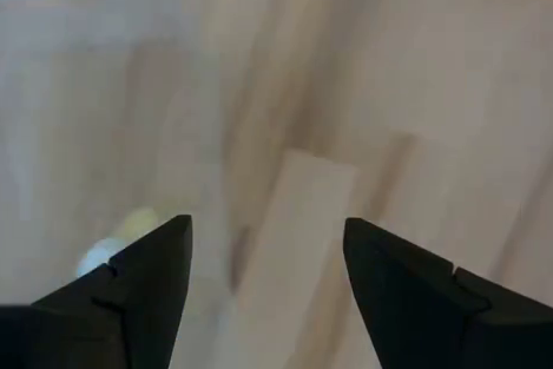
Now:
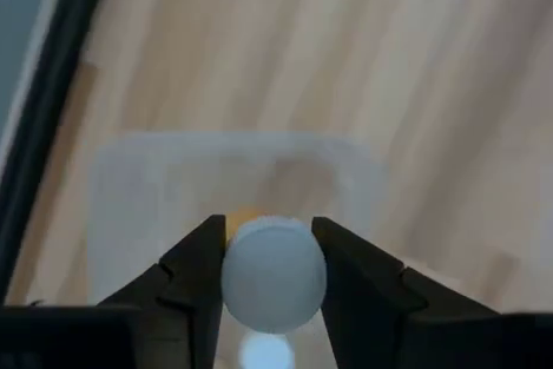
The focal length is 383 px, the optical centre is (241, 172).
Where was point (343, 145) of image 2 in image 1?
[209, 21]
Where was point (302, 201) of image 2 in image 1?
[169, 94]
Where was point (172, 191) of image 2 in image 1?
[17, 98]
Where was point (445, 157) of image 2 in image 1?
[329, 25]
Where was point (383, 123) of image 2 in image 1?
out of view
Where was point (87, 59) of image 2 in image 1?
out of view
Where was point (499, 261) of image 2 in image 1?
[397, 144]
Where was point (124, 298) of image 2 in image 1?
on the gripper
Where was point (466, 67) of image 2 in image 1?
out of view
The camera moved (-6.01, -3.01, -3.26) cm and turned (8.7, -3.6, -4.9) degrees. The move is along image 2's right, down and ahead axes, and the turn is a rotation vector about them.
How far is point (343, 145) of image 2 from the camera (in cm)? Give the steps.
In image 1: (209, 21)
Lens distortion: small
With the camera's turn undone = (209, 21) rotated by (-8.7, 3.6, 4.9) degrees = (244, 84)
Disparity in x = 244 - 343 = -99 px
Pixels from centre = 244 - 241 = 3 px
Depth = (focal length * move right - pixels from centre * move ahead) / disparity = (383 * (-6.01) - 3 * (-3.26)) / (-99) = (-2301.83 - (-9.78)) / (-99) = -2292.05 / (-99) = 23.2 cm
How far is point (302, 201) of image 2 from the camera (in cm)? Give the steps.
In image 1: (169, 94)
Lens distortion: small
With the camera's turn undone = (169, 94) rotated by (-8.7, 3.6, 4.9) degrees = (199, 149)
Disparity in x = 199 - 302 = -103 px
Pixels from centre = 199 - 241 = -42 px
Depth = (focal length * move right - pixels from centre * move ahead) / disparity = (383 * (-6.01) - (-42) * (-3.26)) / (-103) = (-2301.83 - 136.92) / (-103) = -2438.75 / (-103) = 23.7 cm
